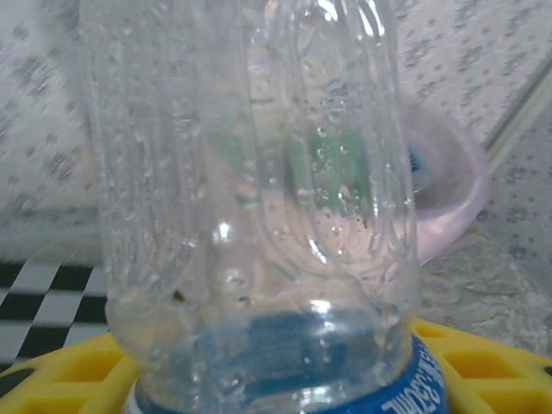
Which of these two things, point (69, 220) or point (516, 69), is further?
point (516, 69)

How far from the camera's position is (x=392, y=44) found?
495 millimetres

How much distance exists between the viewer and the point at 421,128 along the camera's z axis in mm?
374

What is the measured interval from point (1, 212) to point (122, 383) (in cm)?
56.1

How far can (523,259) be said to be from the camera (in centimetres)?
73.2

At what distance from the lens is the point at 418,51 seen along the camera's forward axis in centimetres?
52.8

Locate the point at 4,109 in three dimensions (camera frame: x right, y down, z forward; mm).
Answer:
(-322, -115, 392)

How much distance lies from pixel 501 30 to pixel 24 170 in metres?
0.76

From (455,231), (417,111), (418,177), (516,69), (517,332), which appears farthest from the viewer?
(516,69)

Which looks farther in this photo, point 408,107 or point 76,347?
point 408,107

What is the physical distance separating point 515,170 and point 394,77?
0.41 metres

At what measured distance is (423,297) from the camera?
55.5 cm

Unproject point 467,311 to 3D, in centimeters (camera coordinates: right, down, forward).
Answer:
(30.9, 17.2, 55.2)

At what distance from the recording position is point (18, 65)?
1.203 ft

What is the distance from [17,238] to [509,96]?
902 mm

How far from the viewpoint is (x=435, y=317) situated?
1.744 feet

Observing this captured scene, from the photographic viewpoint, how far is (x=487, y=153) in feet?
2.48
